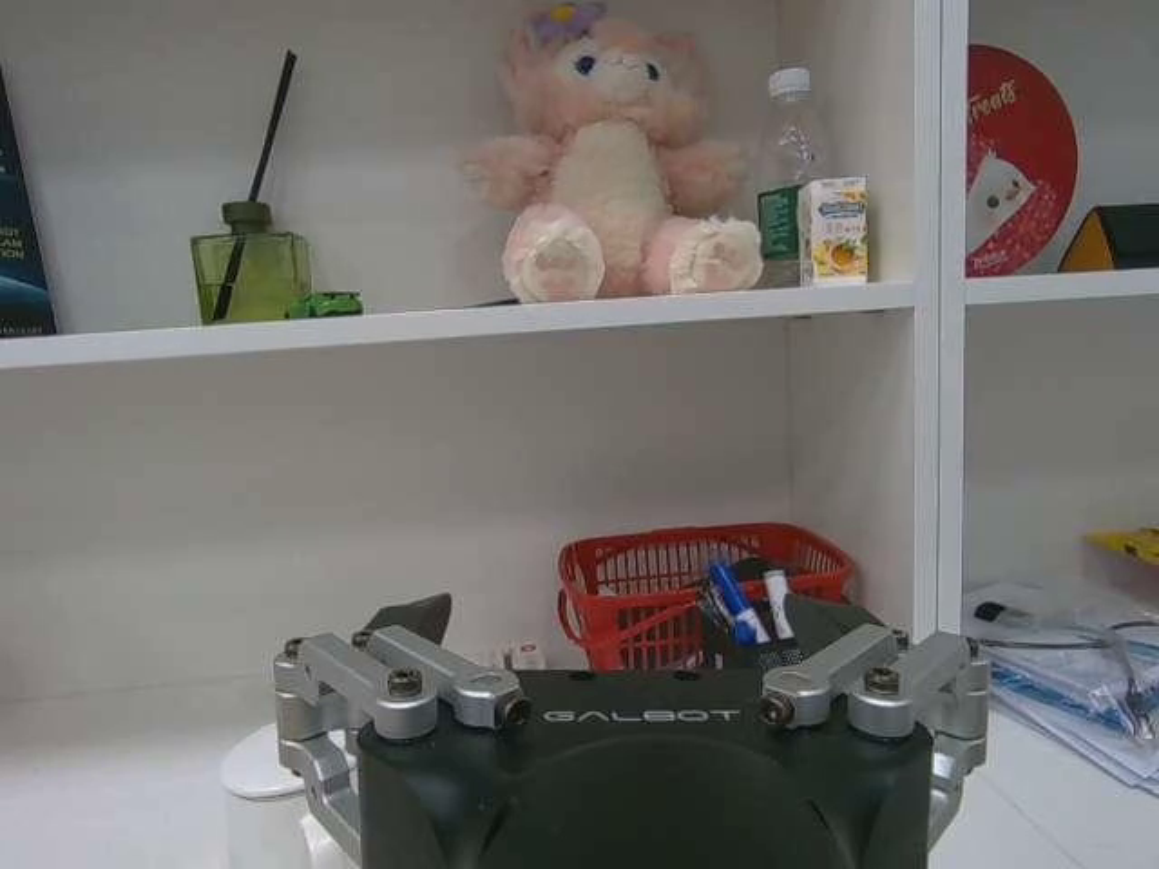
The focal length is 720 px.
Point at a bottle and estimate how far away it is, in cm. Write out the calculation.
Position in the image: (263, 263)
Edges: (193, 266), (309, 256)
Size in pixels = √((309 - 193)² + (266 - 256)²) = 116 px
Real size ≈ 9.9 cm
Distance from the camera = focal length × real size / size in pixels = 720 × 9.9 / 116 = 61.4 cm
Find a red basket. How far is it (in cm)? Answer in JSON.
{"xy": [629, 611], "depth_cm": 57.1}
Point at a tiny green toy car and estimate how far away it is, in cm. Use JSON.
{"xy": [319, 303], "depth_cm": 52.4}
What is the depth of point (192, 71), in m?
0.642
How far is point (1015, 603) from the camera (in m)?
0.731
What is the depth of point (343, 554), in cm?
72.3
